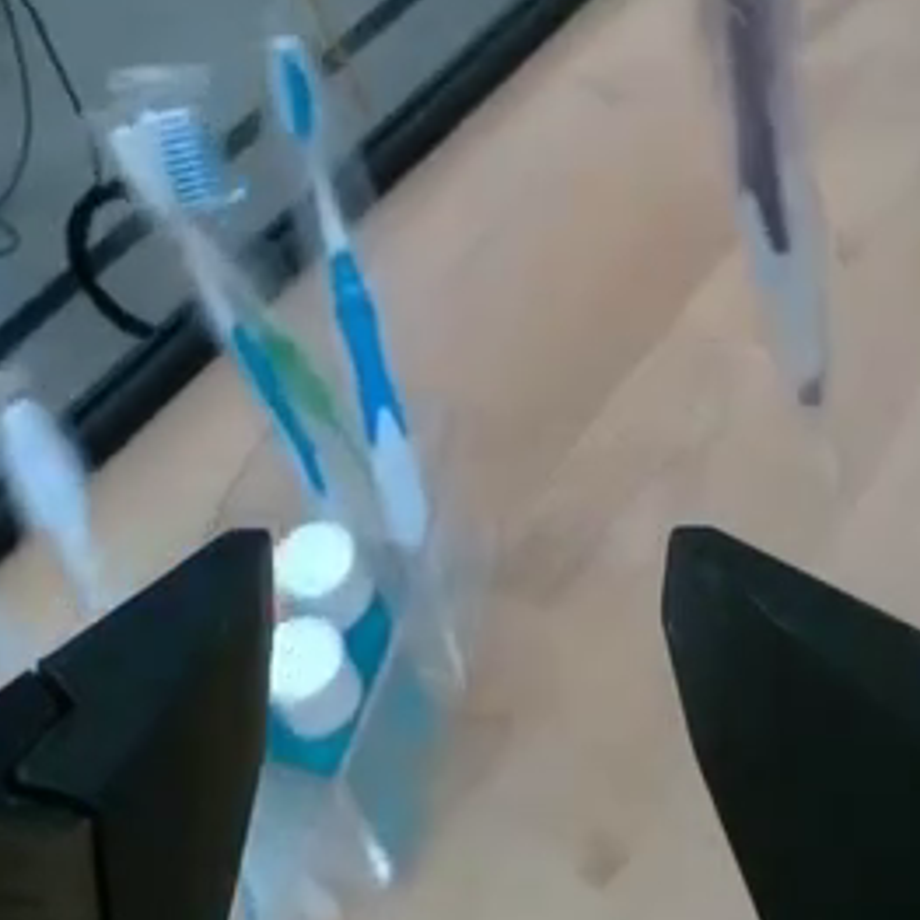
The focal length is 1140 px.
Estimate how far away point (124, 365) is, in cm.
47.1
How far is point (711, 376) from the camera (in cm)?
42.7
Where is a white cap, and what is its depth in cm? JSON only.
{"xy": [316, 676], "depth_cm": 27.3}
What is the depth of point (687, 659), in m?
0.101
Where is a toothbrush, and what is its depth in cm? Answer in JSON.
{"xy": [299, 106], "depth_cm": 29.4}
